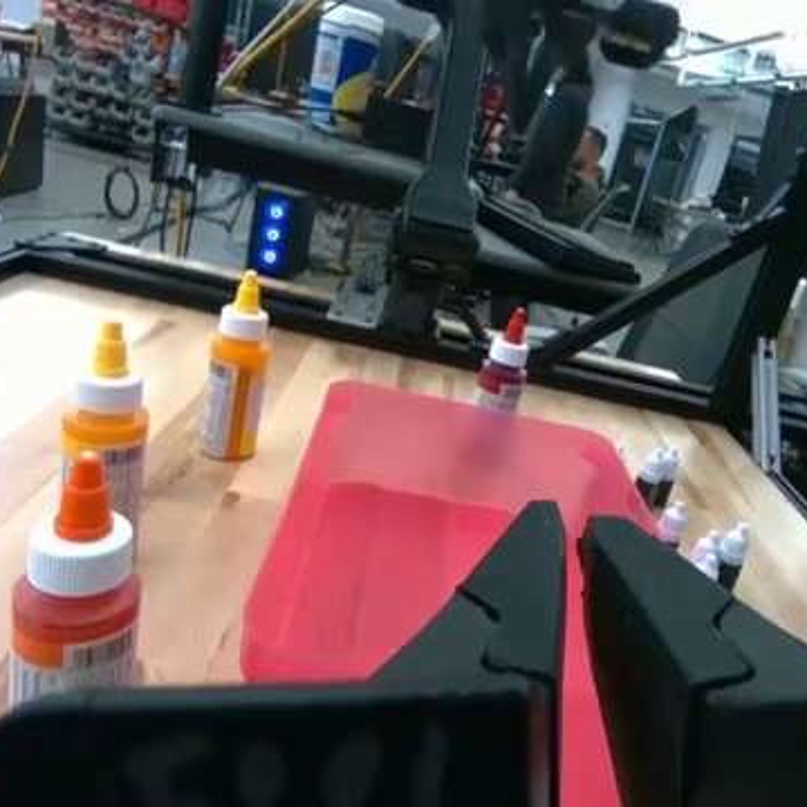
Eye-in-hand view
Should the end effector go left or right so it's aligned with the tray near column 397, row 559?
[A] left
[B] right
A
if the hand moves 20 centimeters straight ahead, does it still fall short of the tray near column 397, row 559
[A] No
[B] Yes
B
